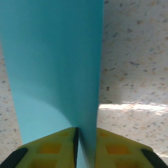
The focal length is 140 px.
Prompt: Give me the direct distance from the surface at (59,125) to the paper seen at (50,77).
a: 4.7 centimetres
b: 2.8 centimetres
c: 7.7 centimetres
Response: a: 4.7 centimetres

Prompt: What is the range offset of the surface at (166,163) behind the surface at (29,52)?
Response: 2.4 centimetres

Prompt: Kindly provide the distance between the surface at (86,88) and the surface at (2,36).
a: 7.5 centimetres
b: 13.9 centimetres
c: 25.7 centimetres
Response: a: 7.5 centimetres

